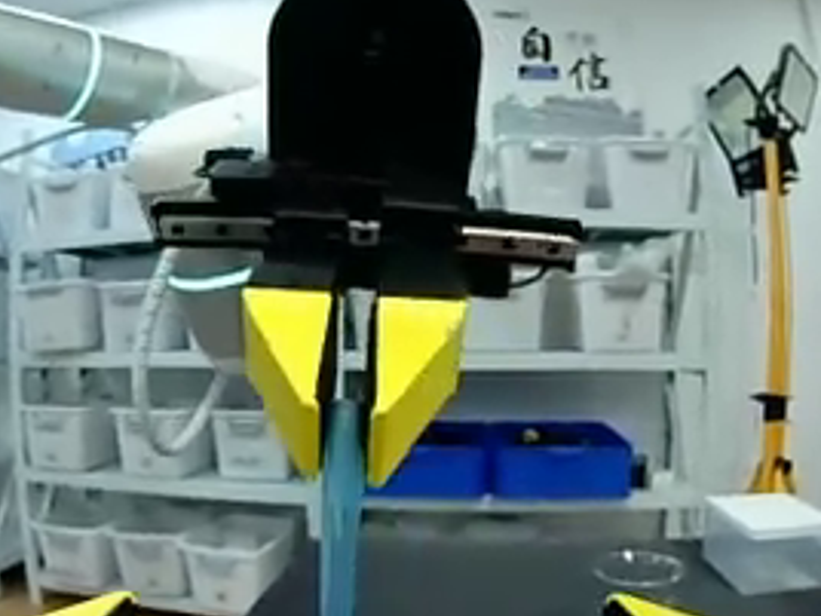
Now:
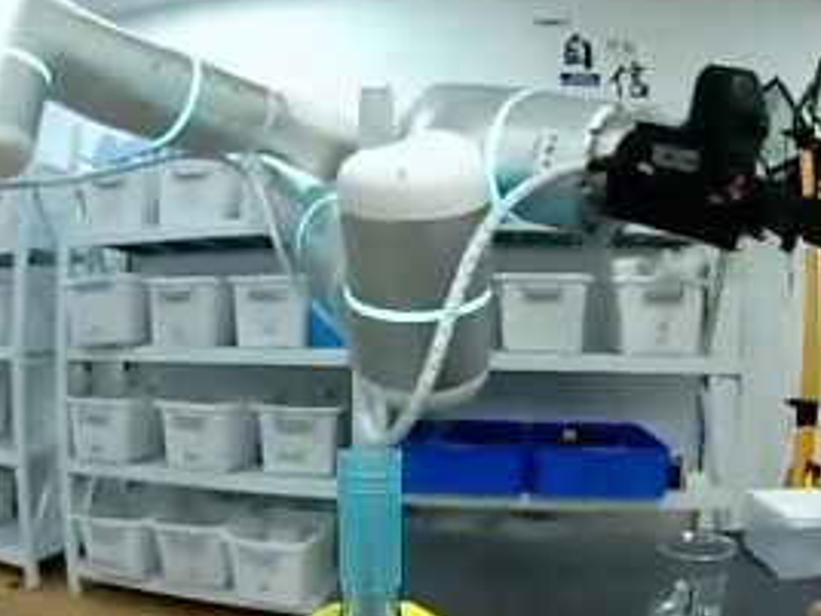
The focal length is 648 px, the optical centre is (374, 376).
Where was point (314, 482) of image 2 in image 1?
[269, 487]
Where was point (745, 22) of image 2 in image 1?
[708, 13]
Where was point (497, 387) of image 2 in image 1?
[458, 387]
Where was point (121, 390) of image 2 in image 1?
[77, 397]
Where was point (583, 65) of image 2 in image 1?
[542, 58]
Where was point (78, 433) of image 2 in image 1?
[33, 441]
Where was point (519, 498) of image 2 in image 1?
[481, 499]
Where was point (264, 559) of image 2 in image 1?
[221, 566]
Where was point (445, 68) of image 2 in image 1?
hidden
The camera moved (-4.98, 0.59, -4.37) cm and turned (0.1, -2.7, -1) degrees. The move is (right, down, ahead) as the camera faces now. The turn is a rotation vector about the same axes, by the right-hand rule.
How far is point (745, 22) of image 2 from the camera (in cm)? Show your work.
In image 1: (708, 13)
Lens distortion: too large to triangulate
Estimated depth: about 212.2 cm
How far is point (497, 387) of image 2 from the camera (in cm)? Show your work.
In image 1: (458, 387)
Lens distortion: small
Without the rotation = (458, 387) rotated by (-0.1, 2.7, 1) degrees = (489, 390)
Disparity in x = 489 - 497 = -8 px, too small to triangulate
Estimated depth: about 244.0 cm
